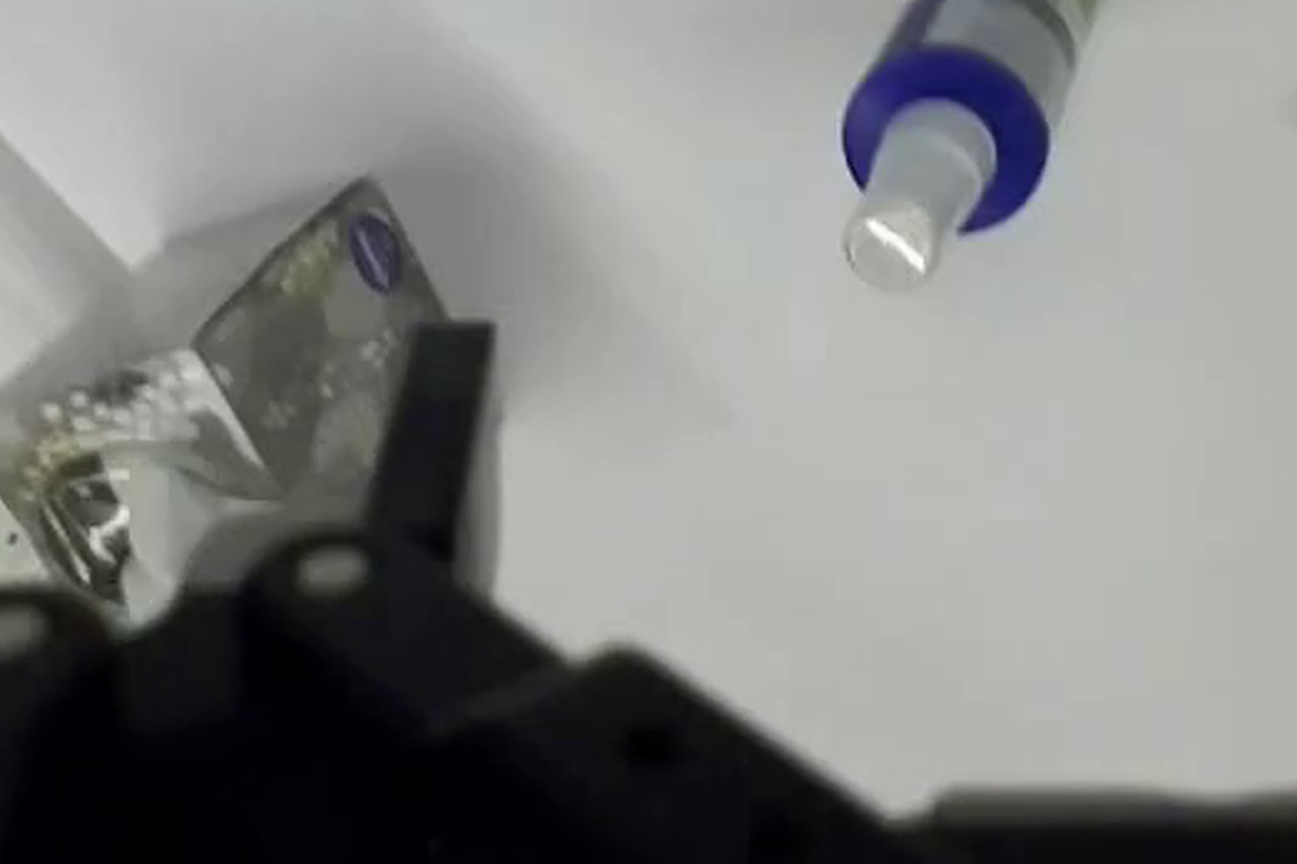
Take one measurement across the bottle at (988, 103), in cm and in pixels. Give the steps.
True span ≈ 4.7 cm
Edges: (888, 43), (1052, 142)
Span in pixels = sqrt((1052 - 888)^2 + (142 - 43)^2) = 192 px
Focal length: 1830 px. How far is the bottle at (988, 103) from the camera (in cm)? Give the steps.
Depth = focal length * true span / span in pixels = 1830 * 4.7 / 192 = 44.8 cm
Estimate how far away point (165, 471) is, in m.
0.571
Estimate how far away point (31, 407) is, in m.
0.589
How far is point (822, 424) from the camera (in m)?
0.667
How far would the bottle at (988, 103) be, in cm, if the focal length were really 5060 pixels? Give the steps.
Depth = focal length * true span / span in pixels = 5060 * 4.7 / 192 = 123.9 cm
